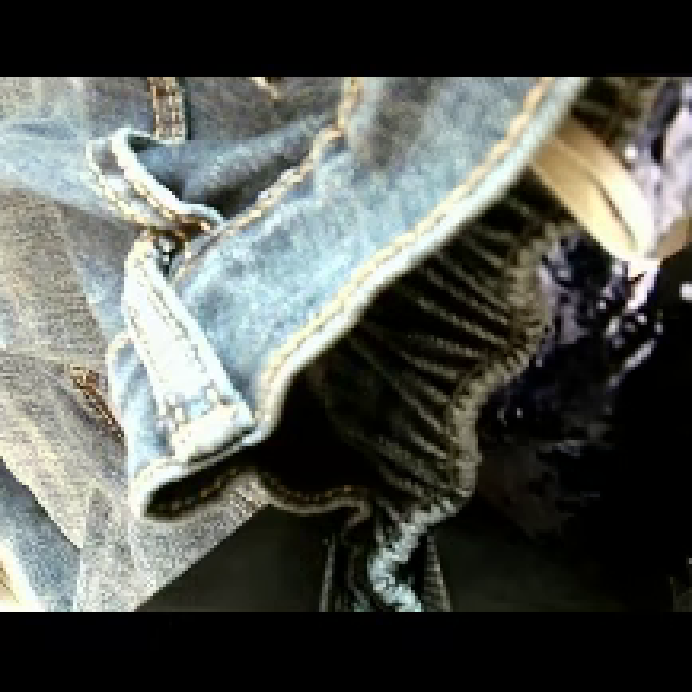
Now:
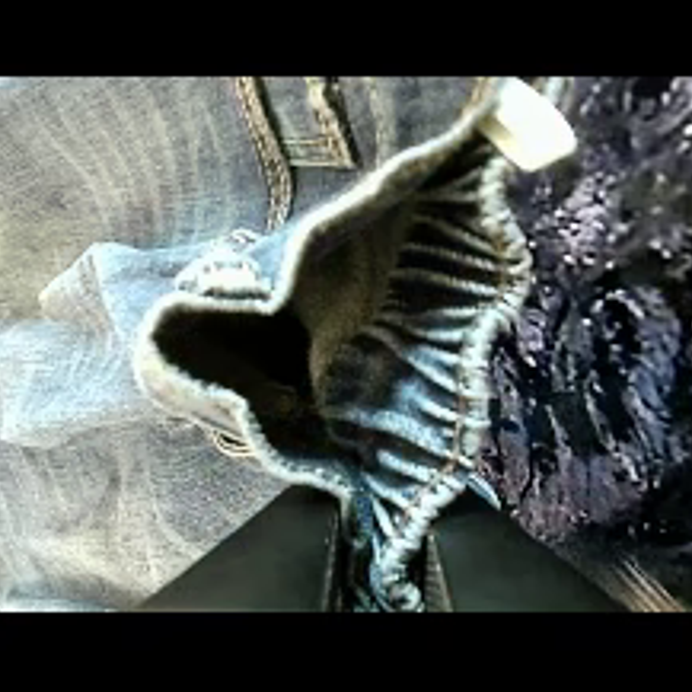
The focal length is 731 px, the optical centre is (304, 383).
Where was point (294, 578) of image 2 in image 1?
on the gripper
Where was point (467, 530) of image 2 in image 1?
on the gripper
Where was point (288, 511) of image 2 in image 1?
on the gripper
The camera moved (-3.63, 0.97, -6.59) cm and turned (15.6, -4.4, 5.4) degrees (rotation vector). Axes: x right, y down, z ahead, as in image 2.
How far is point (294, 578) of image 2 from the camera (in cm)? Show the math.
In image 1: it moves with the camera, so can't triangulate
Estimated depth ≈ 10.5 cm
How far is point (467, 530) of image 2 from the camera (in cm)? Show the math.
In image 1: it moves with the camera, so can't triangulate
Estimated depth ≈ 12.1 cm
